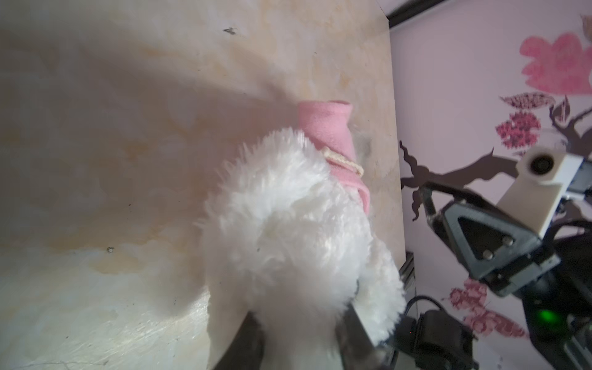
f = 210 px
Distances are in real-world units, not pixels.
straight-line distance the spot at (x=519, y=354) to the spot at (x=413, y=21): 37.0 inches
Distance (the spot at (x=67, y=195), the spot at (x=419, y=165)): 30.0 inches
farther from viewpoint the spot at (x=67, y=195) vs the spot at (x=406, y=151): the spot at (x=406, y=151)
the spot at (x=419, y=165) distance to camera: 26.4 inches
